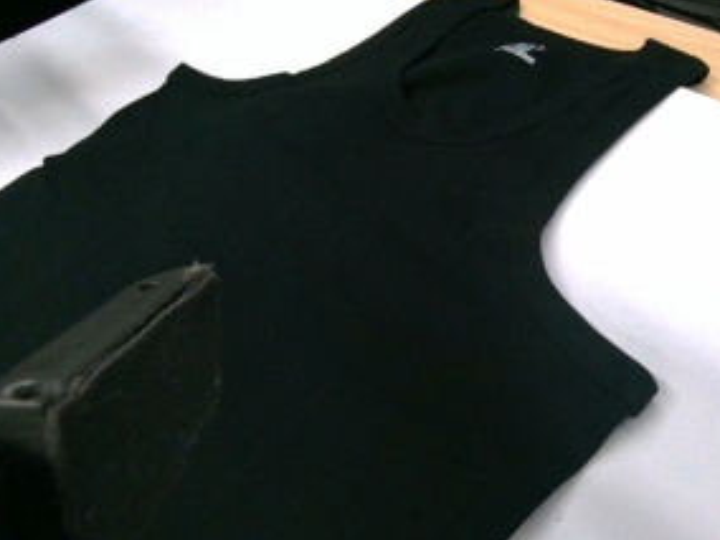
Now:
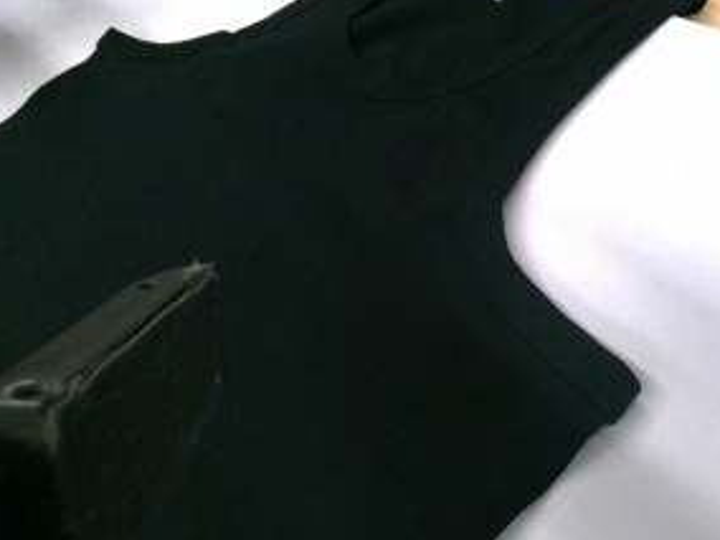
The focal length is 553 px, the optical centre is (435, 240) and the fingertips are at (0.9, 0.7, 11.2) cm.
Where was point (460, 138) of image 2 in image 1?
[501, 179]
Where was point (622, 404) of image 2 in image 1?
[642, 400]
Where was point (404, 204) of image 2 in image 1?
[455, 232]
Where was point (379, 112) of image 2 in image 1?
[429, 153]
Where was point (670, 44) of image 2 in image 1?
[679, 110]
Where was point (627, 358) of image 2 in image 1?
[645, 364]
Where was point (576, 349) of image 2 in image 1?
[603, 355]
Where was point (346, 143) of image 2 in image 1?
[401, 177]
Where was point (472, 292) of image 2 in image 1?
[516, 308]
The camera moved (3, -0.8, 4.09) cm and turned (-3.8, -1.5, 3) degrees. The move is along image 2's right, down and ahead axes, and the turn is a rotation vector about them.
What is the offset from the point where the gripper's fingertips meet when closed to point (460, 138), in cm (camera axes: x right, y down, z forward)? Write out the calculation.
Same point in image 1: (501, 179)
Lens distortion: small
With the camera's turn undone = (501, 179) rotated by (3.8, 1.5, -3) degrees = (512, 137)
Disparity in x = 512 - 460 = 52 px
Pixels from centre = 512 - 435 = 77 px
Depth = (focal length · move right - pixels from centre · move ahead) / disparity = (553 · 3 - 77 · 4.09) / 52 = (1659 - 314.93) / 52 = 1344.07 / 52 = 25.8 cm
Right of the camera = (x - centre x) · depth / focal length = (460 - 435) · 25.8 / 553 = 1.2 cm
Down from the camera = (y - centre y) · depth / focal length = (138 - 240) · 25.8 / 553 = -4.8 cm
From the fingertips = (right, down, depth) - fingertips = (1.2, -4.8, 25.8) - (0.9, 0.7, 11.2) = (0.3, -5.5, 14.6) cm
Between the fingers? no
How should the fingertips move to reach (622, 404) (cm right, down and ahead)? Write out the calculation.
Same point in image 1: (642, 400)
Lens distortion: small
With the camera's turn undone = (642, 400) rotated by (3.8, 1.5, -3) degrees = (662, 351)
Disparity in y = 351 - 404 = -53 px
Pixels from centre = 351 - 240 = 111 px
Depth = (focal length · move down - pixels from centre · move ahead) / disparity = (553 · (-0.8) - 111 · 4.09) / (-53) = (-442.4 - 453.99) / (-53) = -896.39 / (-53) = 16.9 cm
Right of the camera = (x - centre x) · depth / focal length = (622 - 435) · 16.9 / 553 = 5.7 cm
Down from the camera = (y - centre y) · depth / focal length = (404 - 240) · 16.9 / 553 = 5.0 cm
From the fingertips = (right, down, depth) - fingertips = (5.7, 5.0, 16.9) - (0.9, 0.7, 11.2) = (4.8, 4.3, 5.7) cm
Between the fingers? no
